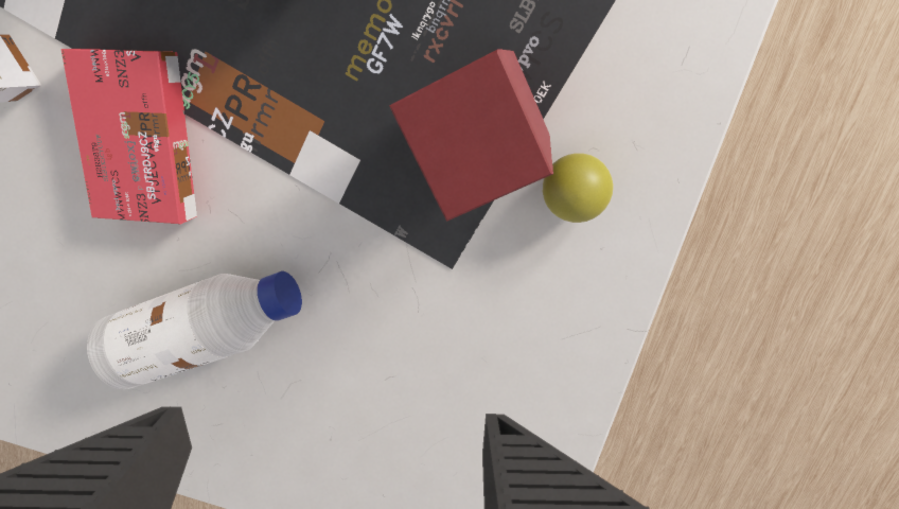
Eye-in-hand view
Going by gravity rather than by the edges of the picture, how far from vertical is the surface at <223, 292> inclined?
approximately 32 degrees

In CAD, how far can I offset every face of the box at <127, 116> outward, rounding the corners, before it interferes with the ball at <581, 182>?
approximately 9.1 inches

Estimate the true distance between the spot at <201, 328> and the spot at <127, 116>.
approximately 5.5 inches

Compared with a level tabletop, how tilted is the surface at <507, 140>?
approximately 0 degrees

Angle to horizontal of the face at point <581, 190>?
approximately 9 degrees

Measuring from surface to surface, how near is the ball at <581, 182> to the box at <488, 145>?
approximately 0.5 inches

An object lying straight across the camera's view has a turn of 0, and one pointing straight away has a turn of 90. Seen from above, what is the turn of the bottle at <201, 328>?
approximately 22 degrees

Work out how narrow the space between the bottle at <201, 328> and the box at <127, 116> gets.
approximately 1.5 inches

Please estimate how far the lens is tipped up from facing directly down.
approximately 21 degrees

